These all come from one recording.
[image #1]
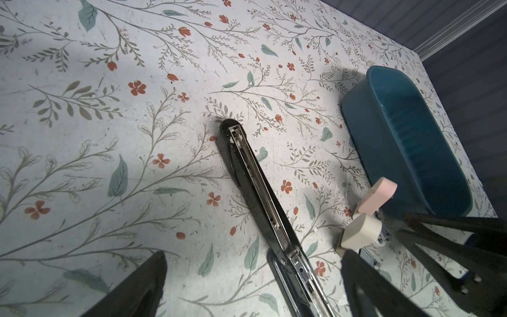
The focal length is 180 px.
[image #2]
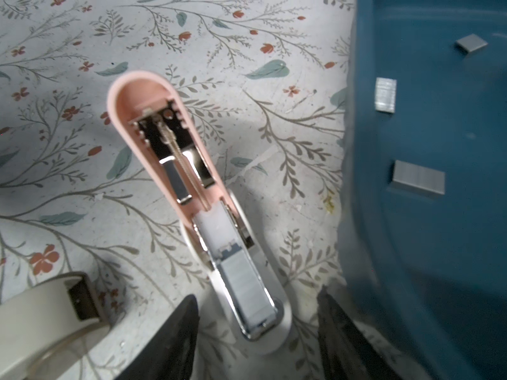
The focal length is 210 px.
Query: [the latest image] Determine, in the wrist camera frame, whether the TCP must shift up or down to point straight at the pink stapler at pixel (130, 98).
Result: The answer is up.
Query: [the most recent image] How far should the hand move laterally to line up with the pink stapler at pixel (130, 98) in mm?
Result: 39 mm to the left, more or less.
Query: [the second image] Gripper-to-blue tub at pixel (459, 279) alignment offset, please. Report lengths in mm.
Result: Move 91 mm to the right and 9 mm up to align with the blue tub at pixel (459, 279).
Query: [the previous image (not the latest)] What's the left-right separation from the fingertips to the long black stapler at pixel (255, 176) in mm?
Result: I'd say 3 mm to the right.
